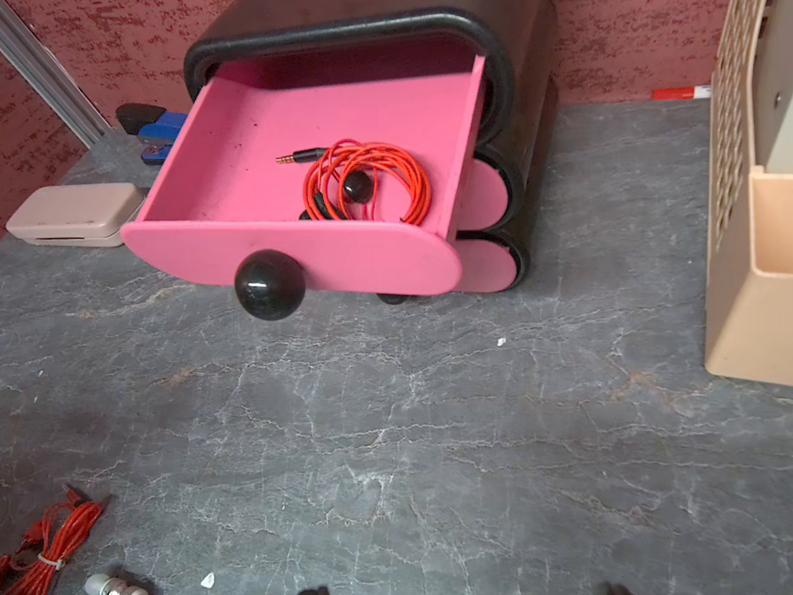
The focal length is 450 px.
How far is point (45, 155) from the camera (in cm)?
65.0
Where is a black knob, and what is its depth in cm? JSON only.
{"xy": [271, 274], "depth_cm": 19.7}
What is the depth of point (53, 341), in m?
0.43
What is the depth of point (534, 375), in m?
0.31
